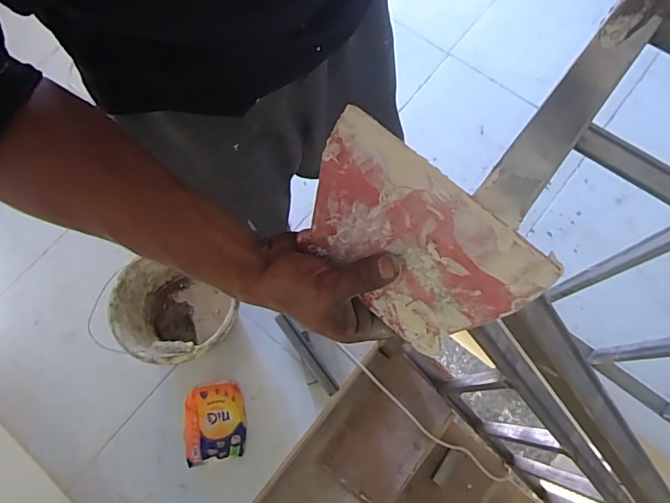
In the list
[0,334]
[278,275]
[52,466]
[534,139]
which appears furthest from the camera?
[0,334]

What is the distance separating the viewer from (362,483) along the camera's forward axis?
1166 millimetres

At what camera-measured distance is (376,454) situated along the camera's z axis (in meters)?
1.184

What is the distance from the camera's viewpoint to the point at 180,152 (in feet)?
1.499

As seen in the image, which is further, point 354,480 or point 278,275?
point 354,480

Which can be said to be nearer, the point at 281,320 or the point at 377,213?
the point at 377,213

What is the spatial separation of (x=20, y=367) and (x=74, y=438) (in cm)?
24.1

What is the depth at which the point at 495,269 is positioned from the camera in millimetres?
306

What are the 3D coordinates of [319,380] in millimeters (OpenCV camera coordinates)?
(-37, 310, 1127)

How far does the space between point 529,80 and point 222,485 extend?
4.564ft

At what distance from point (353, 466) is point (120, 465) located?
1.829 ft

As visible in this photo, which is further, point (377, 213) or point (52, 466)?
point (52, 466)

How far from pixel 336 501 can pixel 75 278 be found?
35.11 inches

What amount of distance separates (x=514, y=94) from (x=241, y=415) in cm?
117.1

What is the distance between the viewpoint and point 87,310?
4.101 ft

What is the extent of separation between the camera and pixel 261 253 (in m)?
0.366

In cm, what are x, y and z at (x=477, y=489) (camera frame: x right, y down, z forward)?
(40.0, 66.8, 131.7)

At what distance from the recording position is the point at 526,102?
136.4cm

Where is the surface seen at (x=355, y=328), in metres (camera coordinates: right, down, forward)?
(0.016, 0.059, 0.360)

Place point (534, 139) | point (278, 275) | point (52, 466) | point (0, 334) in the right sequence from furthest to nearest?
1. point (0, 334)
2. point (52, 466)
3. point (278, 275)
4. point (534, 139)

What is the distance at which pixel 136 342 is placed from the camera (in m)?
1.037

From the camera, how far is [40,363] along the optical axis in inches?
46.65

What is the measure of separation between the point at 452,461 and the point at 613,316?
59.4 centimetres
